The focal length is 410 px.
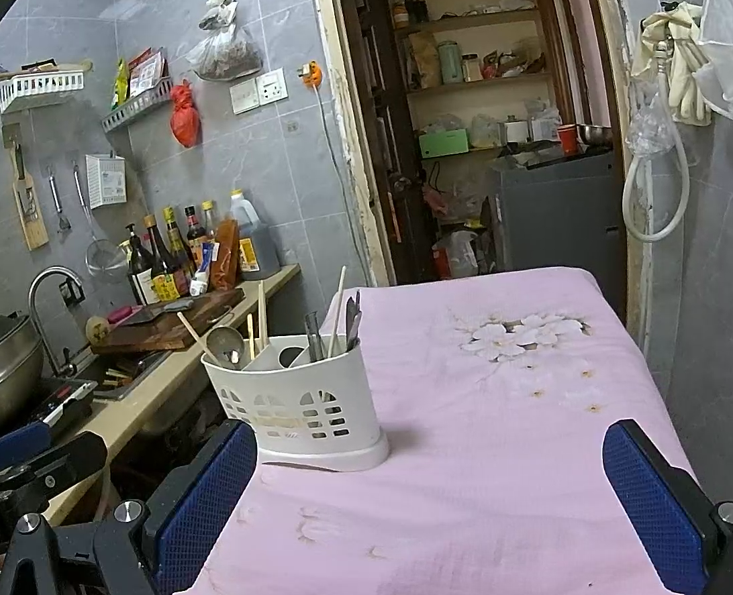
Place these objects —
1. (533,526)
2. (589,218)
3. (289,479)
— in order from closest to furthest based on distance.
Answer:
(533,526) < (289,479) < (589,218)

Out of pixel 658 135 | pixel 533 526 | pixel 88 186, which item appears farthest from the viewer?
pixel 88 186

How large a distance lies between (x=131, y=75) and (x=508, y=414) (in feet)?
4.423

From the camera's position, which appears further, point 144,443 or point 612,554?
point 144,443

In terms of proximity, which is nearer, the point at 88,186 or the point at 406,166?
the point at 88,186

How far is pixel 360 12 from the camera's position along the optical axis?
5.064 feet

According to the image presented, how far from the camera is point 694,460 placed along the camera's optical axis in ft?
2.572

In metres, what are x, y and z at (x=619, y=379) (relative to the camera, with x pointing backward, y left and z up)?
(-0.403, -0.287, -0.095)

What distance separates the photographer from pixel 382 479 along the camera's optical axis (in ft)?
1.215

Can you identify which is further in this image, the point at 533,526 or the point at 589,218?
the point at 589,218

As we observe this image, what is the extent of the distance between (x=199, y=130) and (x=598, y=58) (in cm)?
153.8

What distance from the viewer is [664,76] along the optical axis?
587 millimetres

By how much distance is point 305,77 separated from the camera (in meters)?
0.945

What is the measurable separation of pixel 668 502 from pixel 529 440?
1.099 feet

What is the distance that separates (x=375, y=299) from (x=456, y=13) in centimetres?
194.9

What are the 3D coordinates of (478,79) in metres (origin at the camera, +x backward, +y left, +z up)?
(-1.939, -0.566, 1.178)

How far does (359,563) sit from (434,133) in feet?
6.761

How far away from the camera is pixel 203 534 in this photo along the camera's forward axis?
7.9cm

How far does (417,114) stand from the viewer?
7.035ft

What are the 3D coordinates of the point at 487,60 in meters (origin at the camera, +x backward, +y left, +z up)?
(-1.908, -0.613, 1.300)

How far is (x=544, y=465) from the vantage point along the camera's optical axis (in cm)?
33.1

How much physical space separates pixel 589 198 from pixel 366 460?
1227 mm

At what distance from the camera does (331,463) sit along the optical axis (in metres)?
0.400
